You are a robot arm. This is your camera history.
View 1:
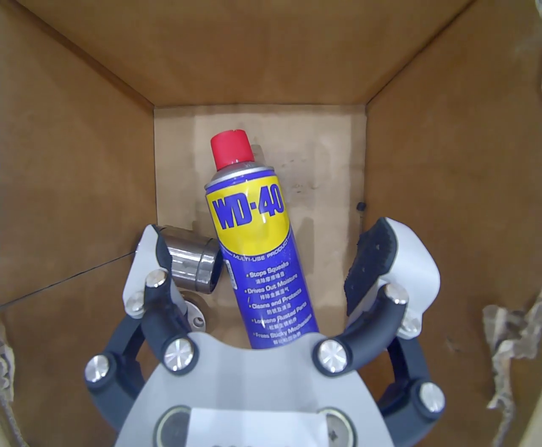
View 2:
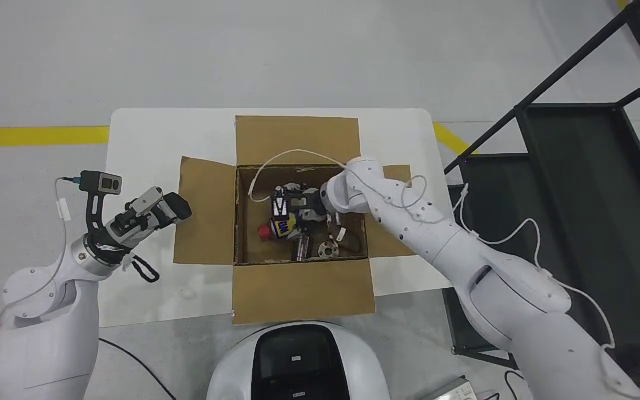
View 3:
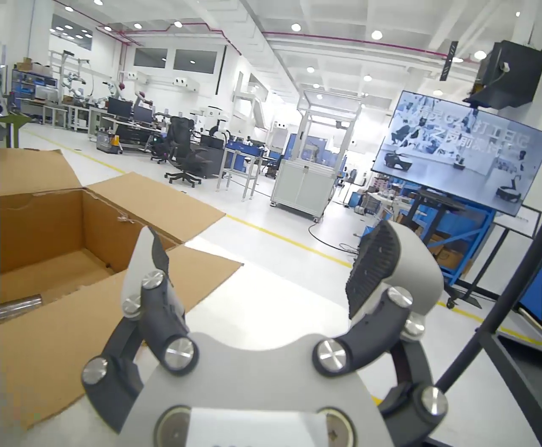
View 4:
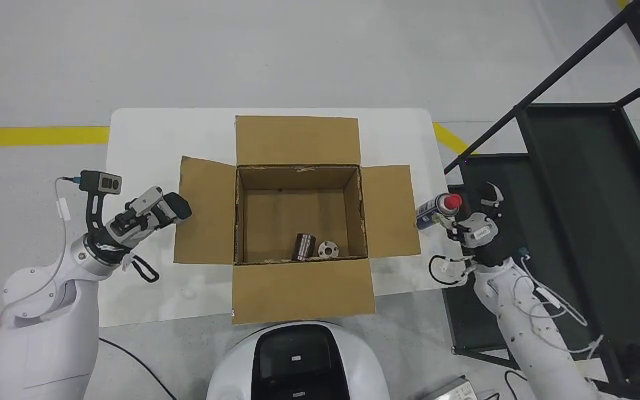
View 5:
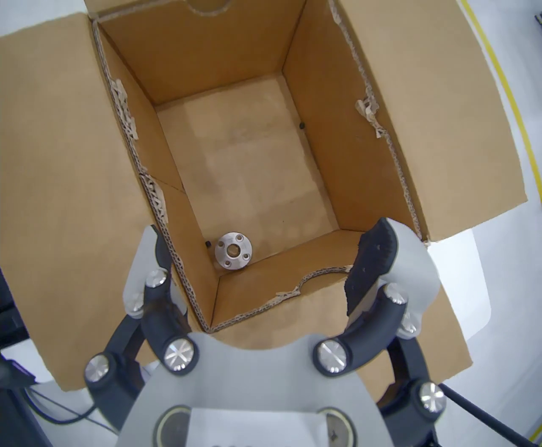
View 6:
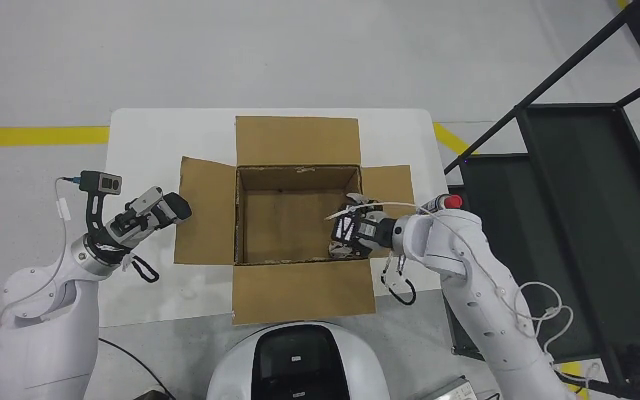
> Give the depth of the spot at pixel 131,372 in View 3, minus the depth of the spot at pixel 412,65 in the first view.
-0.056 m
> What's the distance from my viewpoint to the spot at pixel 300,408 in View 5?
0.048 m
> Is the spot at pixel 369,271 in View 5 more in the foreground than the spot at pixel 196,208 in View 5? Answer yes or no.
yes
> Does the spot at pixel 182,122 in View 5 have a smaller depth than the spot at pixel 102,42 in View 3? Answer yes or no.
yes
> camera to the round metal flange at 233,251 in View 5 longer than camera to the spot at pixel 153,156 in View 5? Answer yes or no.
yes
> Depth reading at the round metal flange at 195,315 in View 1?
0.208 m
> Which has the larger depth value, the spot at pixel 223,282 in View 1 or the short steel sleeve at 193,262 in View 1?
the spot at pixel 223,282 in View 1
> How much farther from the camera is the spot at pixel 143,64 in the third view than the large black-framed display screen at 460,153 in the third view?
4.312 m
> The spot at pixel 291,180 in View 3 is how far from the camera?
3.573 m
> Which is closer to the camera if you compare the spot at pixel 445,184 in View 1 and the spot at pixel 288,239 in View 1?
the spot at pixel 445,184 in View 1
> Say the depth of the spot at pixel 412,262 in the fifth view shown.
0.073 m
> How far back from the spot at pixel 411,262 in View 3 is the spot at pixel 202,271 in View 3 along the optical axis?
0.174 m
